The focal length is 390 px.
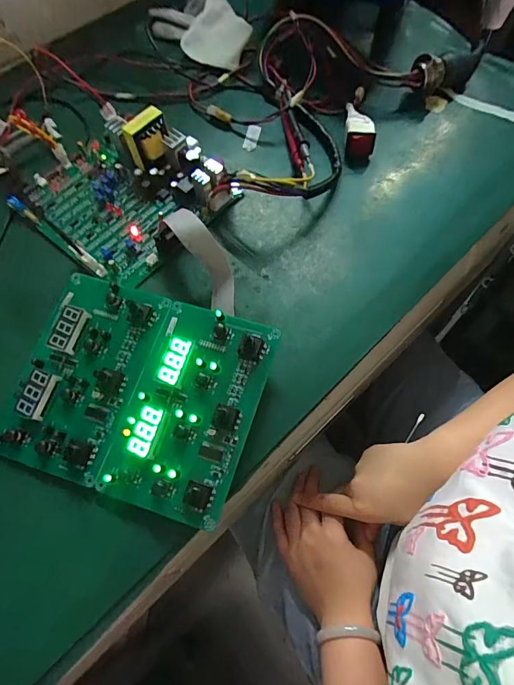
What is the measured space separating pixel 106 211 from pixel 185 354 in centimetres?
20.6

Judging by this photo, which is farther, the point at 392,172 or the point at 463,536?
the point at 392,172

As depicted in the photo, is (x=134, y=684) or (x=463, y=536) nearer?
(x=463, y=536)

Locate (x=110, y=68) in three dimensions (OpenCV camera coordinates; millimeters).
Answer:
(-175, -327, 510)

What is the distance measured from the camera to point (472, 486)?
258mm

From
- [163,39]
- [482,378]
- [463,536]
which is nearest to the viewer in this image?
[463,536]

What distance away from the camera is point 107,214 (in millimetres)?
430

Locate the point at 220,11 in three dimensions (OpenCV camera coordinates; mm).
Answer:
(-45, -427, 547)

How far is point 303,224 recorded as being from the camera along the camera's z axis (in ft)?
1.383

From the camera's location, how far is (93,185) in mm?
444

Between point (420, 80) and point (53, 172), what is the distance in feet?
1.410

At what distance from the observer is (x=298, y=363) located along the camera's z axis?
36.5cm

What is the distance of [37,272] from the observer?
1.362ft

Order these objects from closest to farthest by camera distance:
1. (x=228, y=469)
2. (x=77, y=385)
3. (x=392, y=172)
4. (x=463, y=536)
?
(x=463, y=536), (x=228, y=469), (x=77, y=385), (x=392, y=172)

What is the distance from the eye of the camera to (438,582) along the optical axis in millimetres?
213

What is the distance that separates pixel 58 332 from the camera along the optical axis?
34.2 cm

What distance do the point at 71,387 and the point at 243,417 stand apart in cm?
14.6

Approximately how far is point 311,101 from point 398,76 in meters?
0.102

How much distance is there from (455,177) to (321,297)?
0.221 metres

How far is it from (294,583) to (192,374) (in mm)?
253

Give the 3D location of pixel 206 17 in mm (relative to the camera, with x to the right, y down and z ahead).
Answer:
(-63, -416, 542)

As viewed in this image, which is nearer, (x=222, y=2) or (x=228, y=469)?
(x=228, y=469)

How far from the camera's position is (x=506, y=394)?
37.0cm
